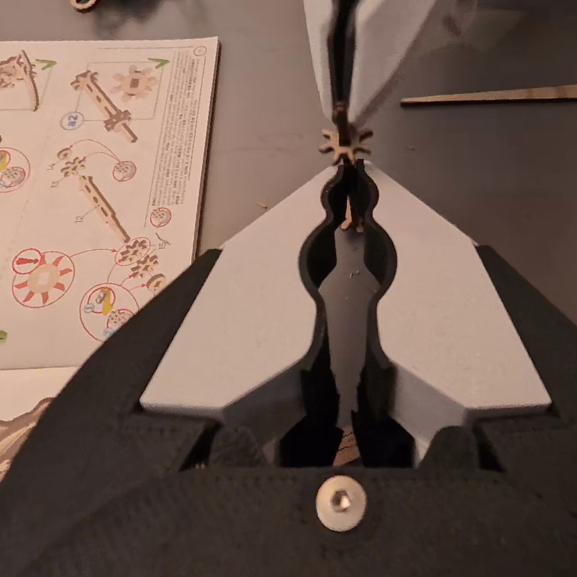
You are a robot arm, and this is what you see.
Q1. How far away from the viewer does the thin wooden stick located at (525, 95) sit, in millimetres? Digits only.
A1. 174

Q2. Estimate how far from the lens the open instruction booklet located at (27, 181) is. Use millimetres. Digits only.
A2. 196

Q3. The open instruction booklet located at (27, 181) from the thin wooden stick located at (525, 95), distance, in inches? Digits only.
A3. 8.9

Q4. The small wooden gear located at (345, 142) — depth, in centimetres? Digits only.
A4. 11.1

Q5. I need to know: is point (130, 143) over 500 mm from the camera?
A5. No.

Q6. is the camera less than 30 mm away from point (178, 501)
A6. No.

